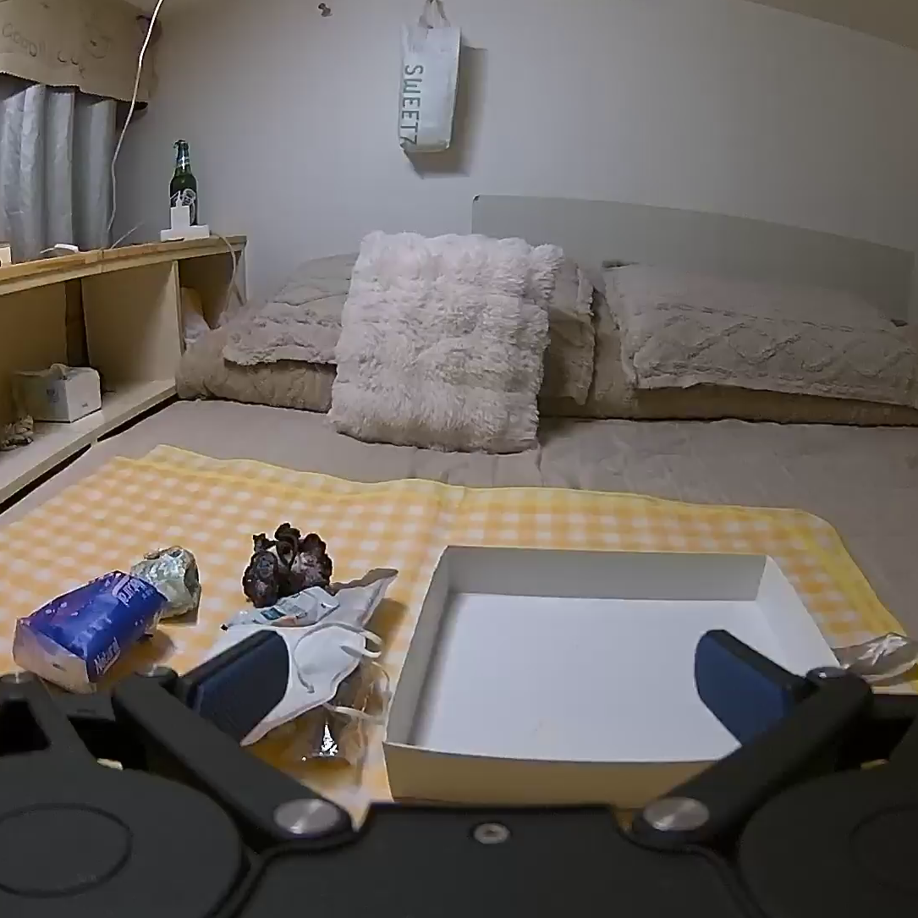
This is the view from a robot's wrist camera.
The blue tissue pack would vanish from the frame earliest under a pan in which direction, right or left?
right
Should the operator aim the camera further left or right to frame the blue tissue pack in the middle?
left
